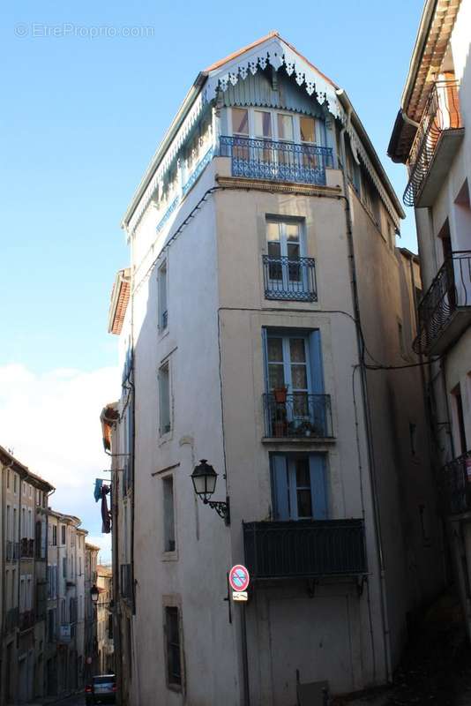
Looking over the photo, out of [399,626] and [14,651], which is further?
[14,651]

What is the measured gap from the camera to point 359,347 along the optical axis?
16156 mm

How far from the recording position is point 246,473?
14695mm

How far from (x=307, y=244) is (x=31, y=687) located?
3065 cm

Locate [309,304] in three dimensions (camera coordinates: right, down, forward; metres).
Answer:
(1.50, -0.98, 16.06)

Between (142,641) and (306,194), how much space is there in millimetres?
11125

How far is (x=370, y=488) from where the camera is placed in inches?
602

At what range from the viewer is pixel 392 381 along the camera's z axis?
18.6m

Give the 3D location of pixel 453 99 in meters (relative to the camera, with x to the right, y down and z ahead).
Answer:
(3.82, -4.43, 13.79)

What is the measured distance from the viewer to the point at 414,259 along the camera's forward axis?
24.5m

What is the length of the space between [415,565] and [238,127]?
1048cm

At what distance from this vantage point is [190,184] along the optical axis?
17.7m

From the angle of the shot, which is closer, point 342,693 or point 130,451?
point 342,693

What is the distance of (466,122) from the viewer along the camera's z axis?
13.1 m

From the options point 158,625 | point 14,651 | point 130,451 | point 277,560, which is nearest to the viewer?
point 277,560

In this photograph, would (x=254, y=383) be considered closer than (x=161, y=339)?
Yes

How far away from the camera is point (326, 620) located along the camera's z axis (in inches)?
567

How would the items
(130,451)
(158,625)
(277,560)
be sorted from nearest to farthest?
(277,560), (158,625), (130,451)

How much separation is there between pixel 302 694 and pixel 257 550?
2539 millimetres

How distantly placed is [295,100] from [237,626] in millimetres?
11008

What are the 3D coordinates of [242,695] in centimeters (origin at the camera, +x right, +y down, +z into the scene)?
(13, 587, 1351)

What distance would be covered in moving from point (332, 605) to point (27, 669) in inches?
1103

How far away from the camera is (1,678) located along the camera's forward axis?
31.4 meters
